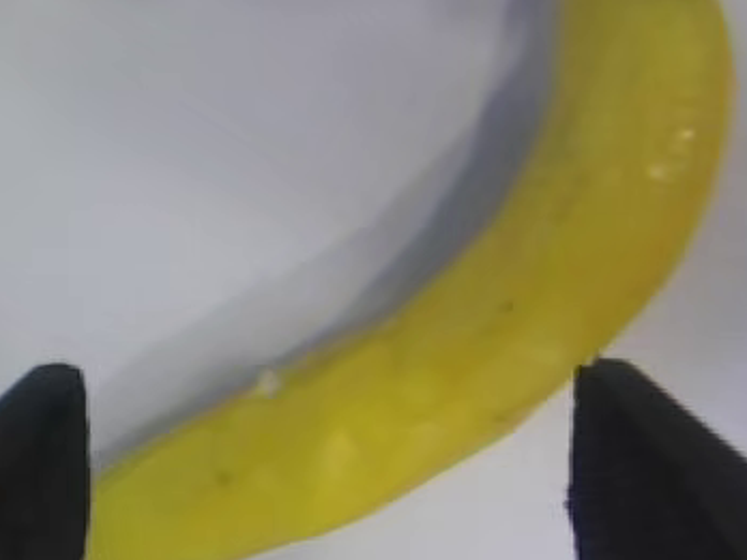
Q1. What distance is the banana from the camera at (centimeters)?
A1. 21.2

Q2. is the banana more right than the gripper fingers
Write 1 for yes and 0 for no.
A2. 1

